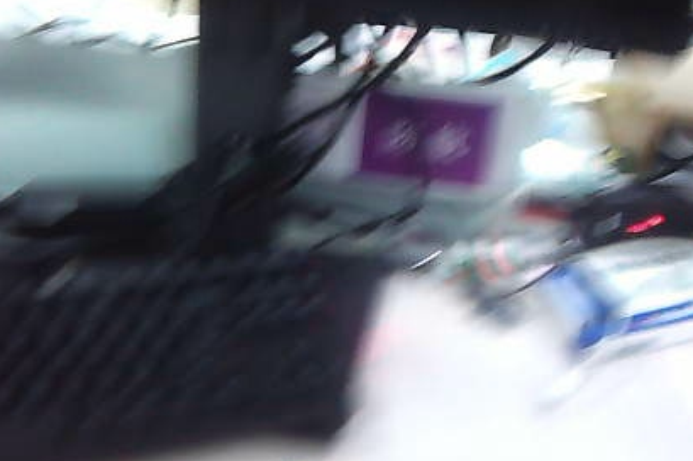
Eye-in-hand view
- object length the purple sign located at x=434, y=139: 10.4 centimetres
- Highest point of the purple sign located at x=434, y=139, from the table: 14.4 centimetres
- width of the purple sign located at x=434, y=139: 6.6 centimetres
